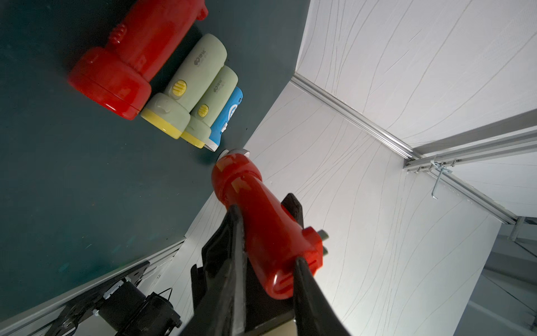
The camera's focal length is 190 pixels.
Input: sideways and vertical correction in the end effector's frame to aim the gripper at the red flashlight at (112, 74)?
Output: 0.107 metres to the left, 0.080 metres up.
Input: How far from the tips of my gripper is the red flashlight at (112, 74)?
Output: 0.157 metres.
